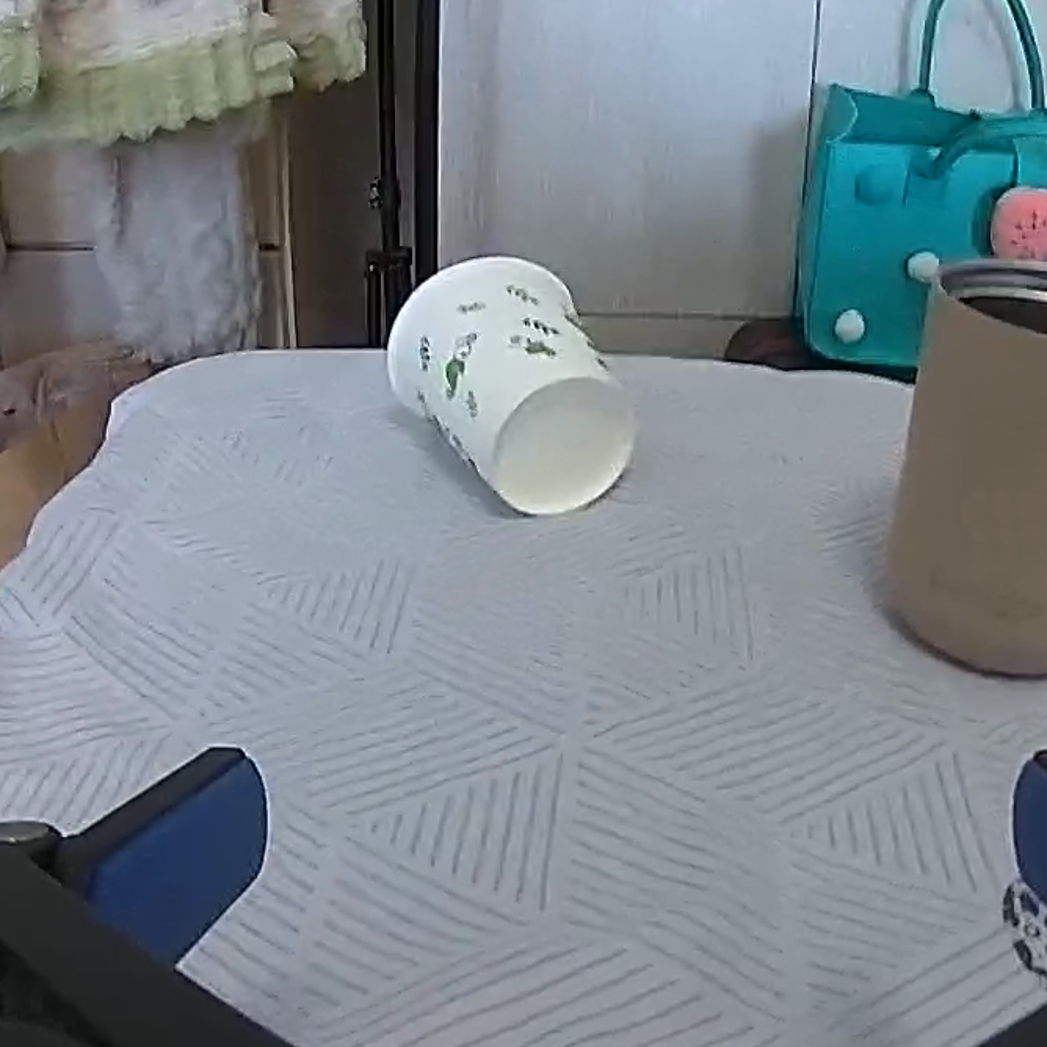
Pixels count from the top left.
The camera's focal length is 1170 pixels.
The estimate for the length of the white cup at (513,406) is 10 cm.
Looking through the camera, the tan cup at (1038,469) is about 29 cm away.
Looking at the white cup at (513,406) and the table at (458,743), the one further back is the white cup.
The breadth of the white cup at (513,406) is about 6 cm.
